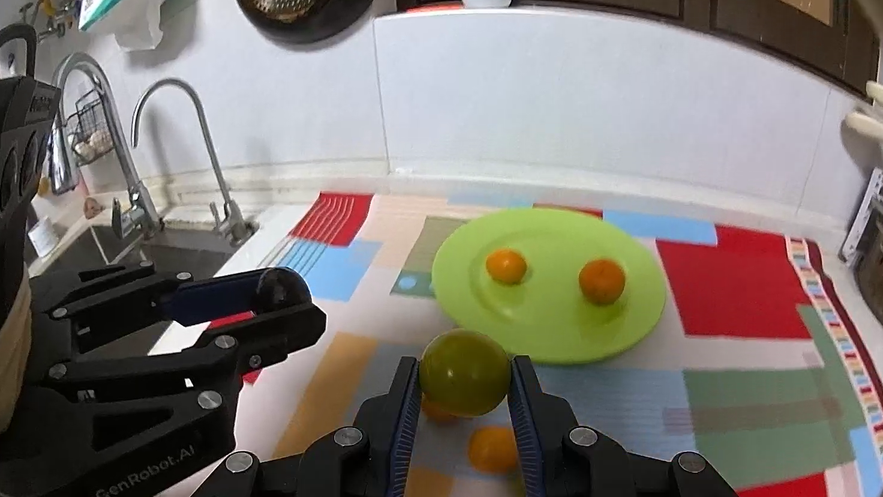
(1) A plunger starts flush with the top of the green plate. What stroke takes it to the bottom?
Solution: Around 1.5 cm.
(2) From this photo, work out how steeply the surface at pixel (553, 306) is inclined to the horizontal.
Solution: Around 1°.
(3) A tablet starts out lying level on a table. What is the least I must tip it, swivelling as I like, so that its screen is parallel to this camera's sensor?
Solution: Around 55°.
